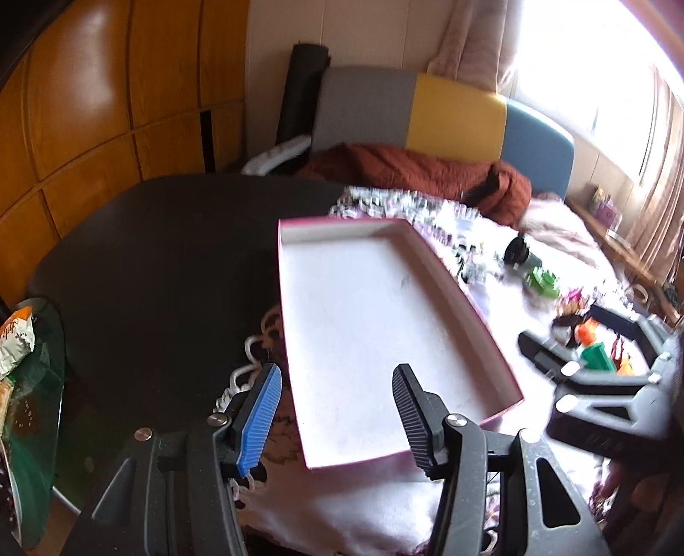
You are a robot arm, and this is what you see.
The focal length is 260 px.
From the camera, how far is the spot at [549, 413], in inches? approx. 7.5 inches
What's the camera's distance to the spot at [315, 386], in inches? approx. 8.3 inches
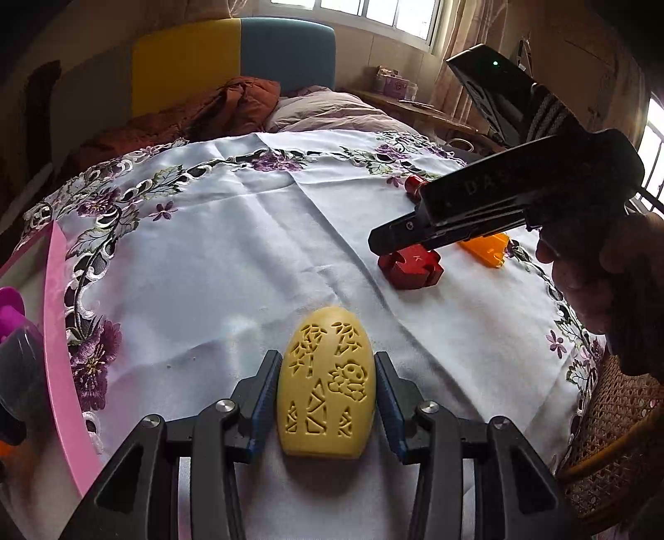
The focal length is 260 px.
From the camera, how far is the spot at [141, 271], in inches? approx. 5.8 inches
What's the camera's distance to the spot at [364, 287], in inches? approx. 6.6 inches
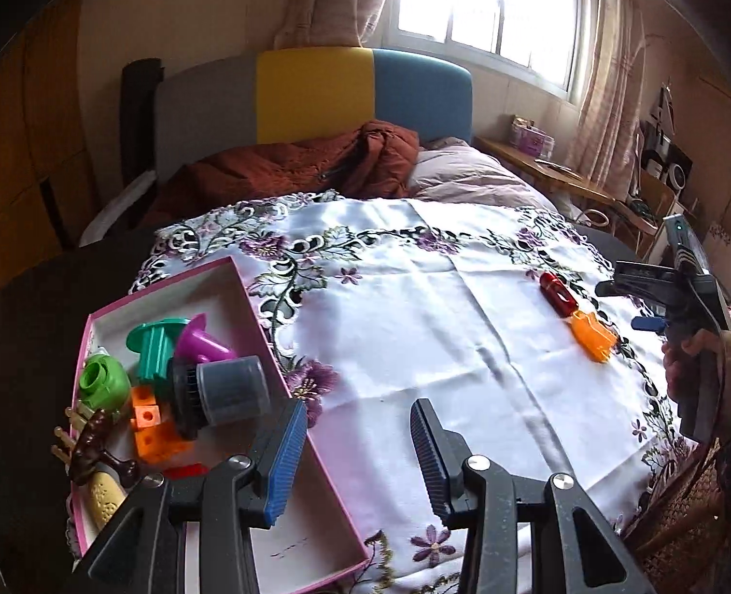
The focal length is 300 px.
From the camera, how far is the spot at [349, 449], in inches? approx. 7.3 inches
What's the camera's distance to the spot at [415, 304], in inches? approx. 11.9 inches
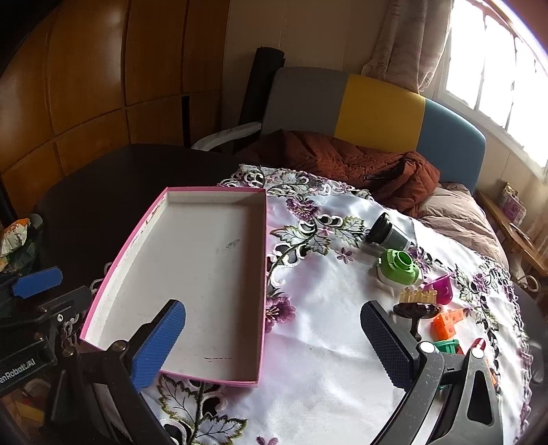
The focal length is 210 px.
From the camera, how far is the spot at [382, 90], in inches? approx. 26.4 inches
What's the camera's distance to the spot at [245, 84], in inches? approx. 45.0 inches
